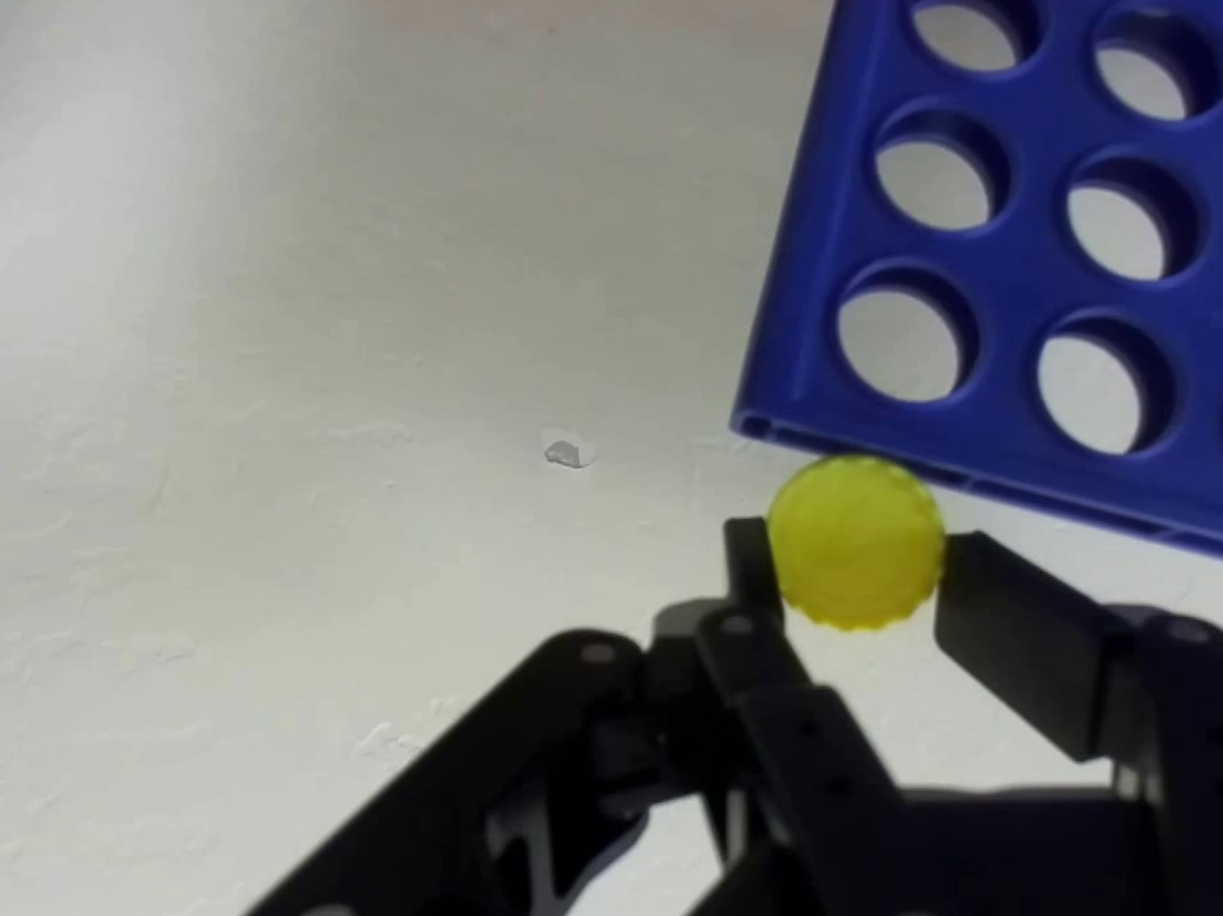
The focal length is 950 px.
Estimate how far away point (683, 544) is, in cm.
33.6
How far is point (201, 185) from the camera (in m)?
0.34
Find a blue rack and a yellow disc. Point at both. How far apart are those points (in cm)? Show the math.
Blue rack: pixel (1213, 324), depth ≈ 16.6 cm
Yellow disc: pixel (856, 536), depth ≈ 16.4 cm
Offset across the image ≈ 7.3 cm
Depth offset = 16.6 - 16.4 = 0.2 cm
Total distance = √(offset across the image² + depth offset²) = √(7.3² + 0.2²) = 7.3 cm
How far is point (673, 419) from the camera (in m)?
0.34
